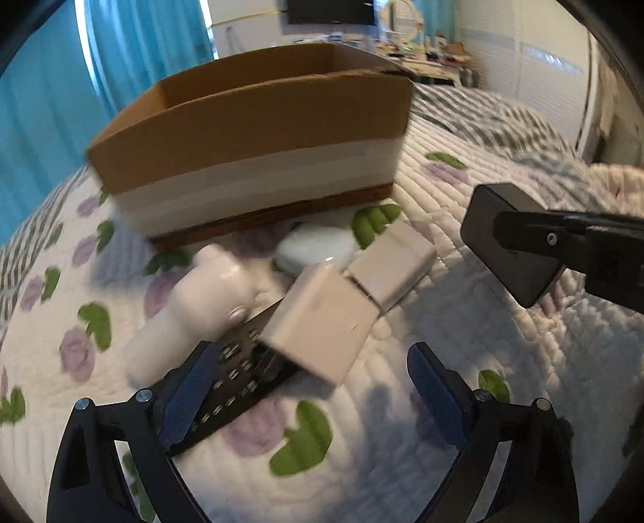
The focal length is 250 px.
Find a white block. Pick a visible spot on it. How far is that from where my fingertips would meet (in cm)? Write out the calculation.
Where the fingertips would meet: at (312, 340), depth ≈ 13.1 cm
White block: at (393, 262), depth ≈ 15.2 cm
Ahead = object depth - fingertip depth = 15.2 - 13.1 = 2.1 cm
Right of the fingertips ≈ 5.2 cm
Down from the fingertips ≈ -4.3 cm
Straight-line distance = √(ahead² + right² + down²) = √(2.1² + 5.2² + (-4.3)²) = 7.1 cm
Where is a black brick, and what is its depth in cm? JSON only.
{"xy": [509, 258], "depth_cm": 9.3}
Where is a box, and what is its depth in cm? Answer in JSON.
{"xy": [250, 133], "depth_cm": 11.7}
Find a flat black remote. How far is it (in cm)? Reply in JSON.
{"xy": [234, 386], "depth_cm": 12.2}
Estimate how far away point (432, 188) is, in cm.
18.9
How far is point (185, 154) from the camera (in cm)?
11.6
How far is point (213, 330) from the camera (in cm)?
12.7
